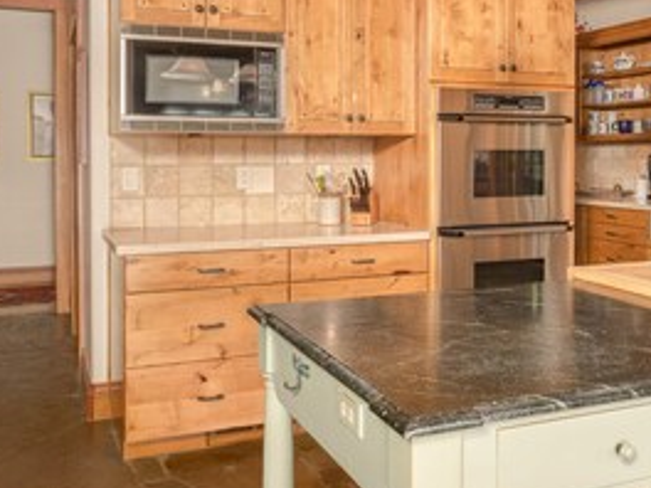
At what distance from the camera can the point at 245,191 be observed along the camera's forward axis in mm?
4028

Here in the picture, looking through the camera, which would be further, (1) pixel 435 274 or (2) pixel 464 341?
(1) pixel 435 274

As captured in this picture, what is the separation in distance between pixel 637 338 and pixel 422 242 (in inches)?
81.3

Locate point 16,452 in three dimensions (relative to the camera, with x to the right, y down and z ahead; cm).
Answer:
(-126, 84, 347)

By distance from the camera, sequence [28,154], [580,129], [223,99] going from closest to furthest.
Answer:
1. [223,99]
2. [580,129]
3. [28,154]

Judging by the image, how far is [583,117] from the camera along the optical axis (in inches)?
243

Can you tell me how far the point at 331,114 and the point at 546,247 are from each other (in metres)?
1.30

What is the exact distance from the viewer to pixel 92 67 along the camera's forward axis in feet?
12.2

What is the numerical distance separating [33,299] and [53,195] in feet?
4.48

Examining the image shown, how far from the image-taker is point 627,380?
1424 mm

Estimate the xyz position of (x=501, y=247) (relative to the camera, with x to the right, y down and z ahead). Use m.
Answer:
(0.88, 0.01, 3.91)

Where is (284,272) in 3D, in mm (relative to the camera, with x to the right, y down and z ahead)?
(-168, 112, 3484)

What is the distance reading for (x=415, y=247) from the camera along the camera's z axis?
3.73 m

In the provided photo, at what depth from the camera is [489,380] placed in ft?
4.72

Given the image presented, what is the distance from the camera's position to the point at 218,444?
11.6 ft

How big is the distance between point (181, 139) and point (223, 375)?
1.18m

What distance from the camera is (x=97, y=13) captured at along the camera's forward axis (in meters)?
3.70

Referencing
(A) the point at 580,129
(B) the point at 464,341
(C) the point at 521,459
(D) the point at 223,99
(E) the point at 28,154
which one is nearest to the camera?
(C) the point at 521,459

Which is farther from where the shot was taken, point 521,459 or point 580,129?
point 580,129

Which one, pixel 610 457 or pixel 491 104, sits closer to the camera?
pixel 610 457

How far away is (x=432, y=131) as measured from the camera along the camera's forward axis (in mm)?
3754

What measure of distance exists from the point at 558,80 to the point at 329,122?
4.14 feet

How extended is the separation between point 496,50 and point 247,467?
2250mm
